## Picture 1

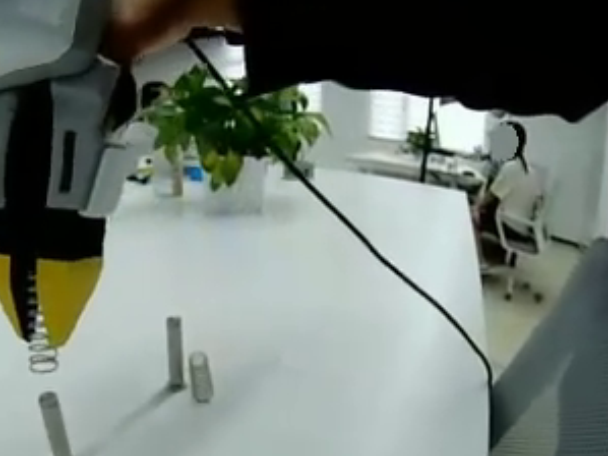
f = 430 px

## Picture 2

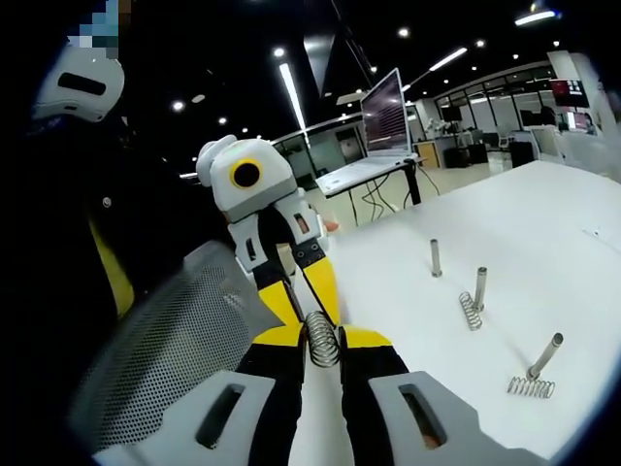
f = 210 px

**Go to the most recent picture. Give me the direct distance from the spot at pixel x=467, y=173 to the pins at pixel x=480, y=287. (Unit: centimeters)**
414.7

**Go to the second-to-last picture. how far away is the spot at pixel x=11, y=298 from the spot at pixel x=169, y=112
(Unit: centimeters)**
79.5

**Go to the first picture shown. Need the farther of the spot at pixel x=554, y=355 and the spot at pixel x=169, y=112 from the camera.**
spot at pixel x=169, y=112

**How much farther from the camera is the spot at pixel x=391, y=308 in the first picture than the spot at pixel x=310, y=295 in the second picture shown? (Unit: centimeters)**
14.0

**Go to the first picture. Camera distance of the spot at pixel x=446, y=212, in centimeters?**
124.2

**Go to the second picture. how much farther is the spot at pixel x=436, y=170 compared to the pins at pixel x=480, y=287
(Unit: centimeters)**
382.6

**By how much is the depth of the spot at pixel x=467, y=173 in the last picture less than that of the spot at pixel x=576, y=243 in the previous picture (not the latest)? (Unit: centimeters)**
162.2

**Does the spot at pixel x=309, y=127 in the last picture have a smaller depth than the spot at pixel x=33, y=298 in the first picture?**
No

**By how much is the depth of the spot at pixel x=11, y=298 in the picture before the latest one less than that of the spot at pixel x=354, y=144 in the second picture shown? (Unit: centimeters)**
460.7

